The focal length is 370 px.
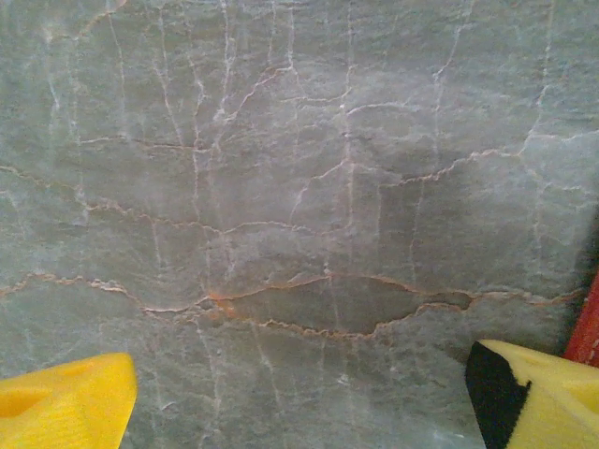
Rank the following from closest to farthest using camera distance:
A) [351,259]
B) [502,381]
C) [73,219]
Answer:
[502,381] → [351,259] → [73,219]

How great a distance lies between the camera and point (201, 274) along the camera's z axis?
113 mm

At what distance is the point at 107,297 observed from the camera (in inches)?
4.90

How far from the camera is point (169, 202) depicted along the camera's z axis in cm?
11.4

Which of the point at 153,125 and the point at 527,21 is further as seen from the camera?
the point at 153,125

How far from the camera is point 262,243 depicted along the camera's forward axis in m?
0.107

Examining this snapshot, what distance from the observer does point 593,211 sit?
0.083 meters

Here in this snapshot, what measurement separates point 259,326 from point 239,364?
14 mm

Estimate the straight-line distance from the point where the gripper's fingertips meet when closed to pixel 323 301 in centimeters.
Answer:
1.8

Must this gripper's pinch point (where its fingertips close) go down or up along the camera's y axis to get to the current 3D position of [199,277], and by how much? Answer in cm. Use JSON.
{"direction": "up", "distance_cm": 1.9}

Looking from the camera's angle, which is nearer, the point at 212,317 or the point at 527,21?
the point at 527,21

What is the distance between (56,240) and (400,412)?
125 mm

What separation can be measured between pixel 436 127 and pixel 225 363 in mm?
91

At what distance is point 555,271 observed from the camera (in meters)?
0.086

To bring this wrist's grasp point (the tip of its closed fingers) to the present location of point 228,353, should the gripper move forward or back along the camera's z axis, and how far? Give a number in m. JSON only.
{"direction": "forward", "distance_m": 0.019}

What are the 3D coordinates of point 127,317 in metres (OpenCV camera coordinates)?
(-0.056, 0.031, 0.123)

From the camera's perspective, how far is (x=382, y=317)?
0.099 metres

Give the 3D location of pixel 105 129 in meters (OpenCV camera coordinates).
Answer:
(-0.062, -0.031, 0.119)

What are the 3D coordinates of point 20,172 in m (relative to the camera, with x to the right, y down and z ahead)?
(-0.098, -0.019, 0.131)

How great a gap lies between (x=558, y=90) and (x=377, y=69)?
41 millimetres

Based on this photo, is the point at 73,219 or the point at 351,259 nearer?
the point at 351,259

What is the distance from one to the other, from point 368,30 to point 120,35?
7.7 cm

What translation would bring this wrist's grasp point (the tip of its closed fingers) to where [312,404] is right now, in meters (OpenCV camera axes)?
(0.004, 0.018, 0.013)

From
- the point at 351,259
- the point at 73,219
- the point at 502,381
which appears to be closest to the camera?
the point at 502,381

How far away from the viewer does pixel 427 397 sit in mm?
97

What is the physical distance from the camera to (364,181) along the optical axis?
9.7 cm
